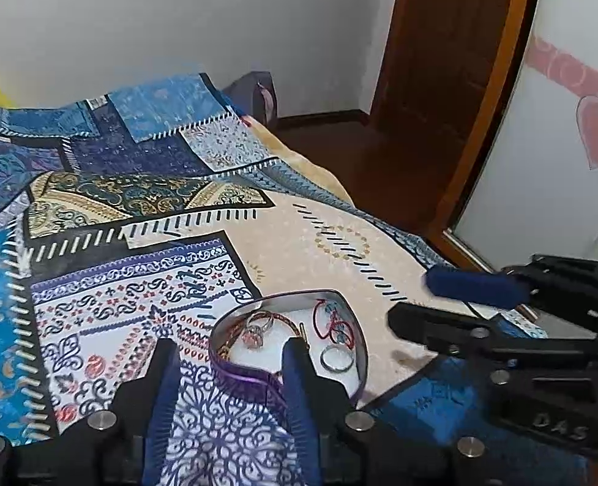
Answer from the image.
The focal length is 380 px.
Operator: Is the gap between the camera and the surface at (x=229, y=456) smaller than 3.6 inches? Return a boolean.
Robot: false
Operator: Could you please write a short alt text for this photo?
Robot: A robot gripper reaches toward an open container of jewelry on a patterned bed.
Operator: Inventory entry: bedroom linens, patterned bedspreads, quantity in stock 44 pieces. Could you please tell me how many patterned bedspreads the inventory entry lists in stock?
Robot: The inventory entry lists 44 pieces in stock.
Operator: i need the depth for the surface at (x=294, y=103)
[inches]
Robot: 74
Operator: Straight-line distance, the purple heart-shaped box at pixel (x=231, y=366) to the surface at (x=229, y=456)? [inches]
Robot: 2
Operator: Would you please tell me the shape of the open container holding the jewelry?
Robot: The container is heart-shaped.
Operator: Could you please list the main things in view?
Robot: Bed, patterned bedspread, jewelry in a container, door, gripper
Operator: Can you tell me which is farther away, the purple heart-shaped box at pixel (x=231, y=366) or the surface at (x=346, y=107)?
Robot: surface at (x=346, y=107)
